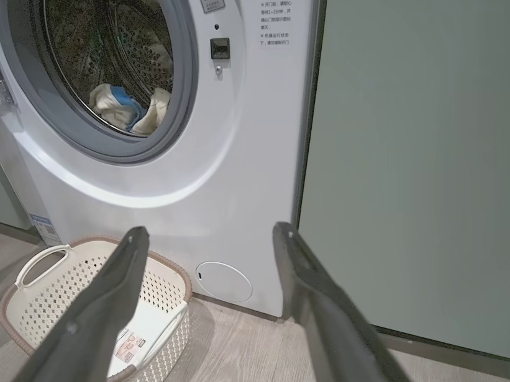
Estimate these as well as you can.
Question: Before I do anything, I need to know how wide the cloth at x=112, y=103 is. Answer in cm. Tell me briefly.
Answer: The width of the cloth at x=112, y=103 is 8.8cm.

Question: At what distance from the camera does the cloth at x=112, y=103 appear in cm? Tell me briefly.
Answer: Along the camera's viewing axis, the cloth at x=112, y=103 is 53.3cm out.

